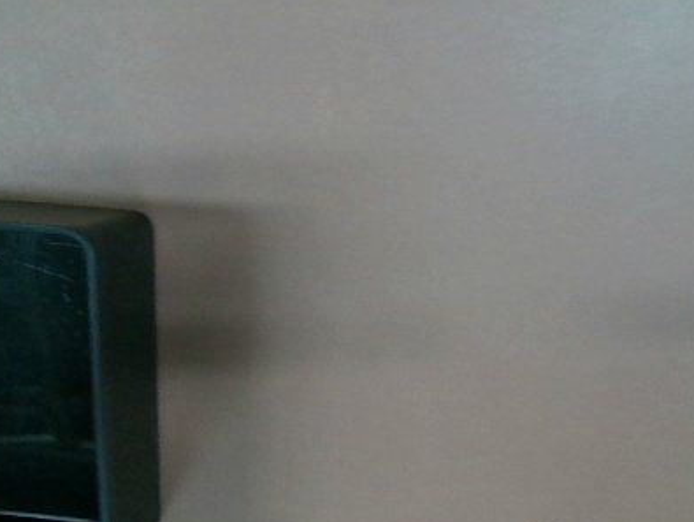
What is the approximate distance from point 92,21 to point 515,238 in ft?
0.89

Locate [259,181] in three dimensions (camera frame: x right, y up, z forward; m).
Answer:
(-0.051, 0.046, 0.405)

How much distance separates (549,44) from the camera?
37.0 centimetres

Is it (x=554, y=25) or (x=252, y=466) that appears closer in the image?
(x=554, y=25)

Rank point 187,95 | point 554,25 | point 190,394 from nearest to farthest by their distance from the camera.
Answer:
point 554,25 < point 187,95 < point 190,394

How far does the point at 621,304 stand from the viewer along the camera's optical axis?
398 millimetres

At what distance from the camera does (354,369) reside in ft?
1.40

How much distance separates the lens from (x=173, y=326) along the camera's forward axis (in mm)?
431

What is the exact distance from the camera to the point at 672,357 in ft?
1.32

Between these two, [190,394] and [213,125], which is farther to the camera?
[190,394]

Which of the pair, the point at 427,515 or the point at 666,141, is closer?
the point at 666,141

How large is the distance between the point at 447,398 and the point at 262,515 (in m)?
0.15

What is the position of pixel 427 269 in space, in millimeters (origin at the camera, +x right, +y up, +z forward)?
(48, -6, 406)

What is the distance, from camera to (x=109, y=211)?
393mm

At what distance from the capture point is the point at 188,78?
39.6cm

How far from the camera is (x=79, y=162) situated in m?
0.41

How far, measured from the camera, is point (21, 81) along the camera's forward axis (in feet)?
1.34

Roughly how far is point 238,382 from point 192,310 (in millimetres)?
55

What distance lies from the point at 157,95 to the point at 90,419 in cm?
20.6

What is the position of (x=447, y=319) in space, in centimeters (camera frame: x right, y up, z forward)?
(6.1, -3.6, 41.2)

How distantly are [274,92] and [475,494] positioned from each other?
282 mm

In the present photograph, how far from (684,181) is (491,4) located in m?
0.15

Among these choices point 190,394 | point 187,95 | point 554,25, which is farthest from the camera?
point 190,394
